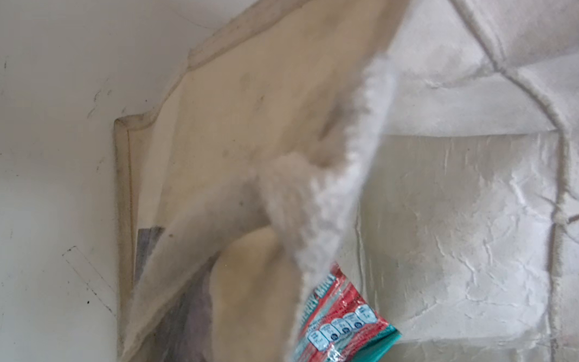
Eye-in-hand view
sensor-to-spot at <66, 308> distance - 25.6 centimeters
estimated depth of the spot at <136, 4> - 36.1 centimeters
Euclidean distance the spot at <508, 16> to the spot at <136, 4> - 34.7 centimeters
the spot at <559, 87> camera distance - 15.3 centimeters
the spot at <100, 245> distance to camera - 28.2 centimeters
